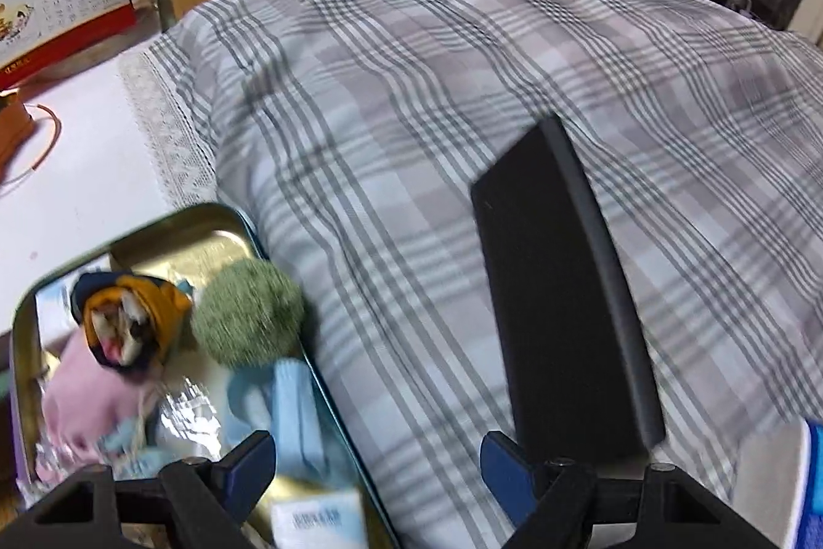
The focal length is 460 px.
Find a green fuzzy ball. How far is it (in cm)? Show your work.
Pixel: (247, 317)
Edge pixels: (211, 355), (289, 278)
Size in the image = sqrt((289 - 211)**2 + (355 - 278)**2) = 110 px
True size ~ 5.9 cm
Distance = focal length * true size / size in the image = 460 * 5.9 / 110 = 24.7 cm
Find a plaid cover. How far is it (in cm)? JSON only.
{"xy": [346, 92], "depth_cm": 29.4}
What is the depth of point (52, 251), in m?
0.350
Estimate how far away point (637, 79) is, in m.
0.307
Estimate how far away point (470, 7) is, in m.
0.350
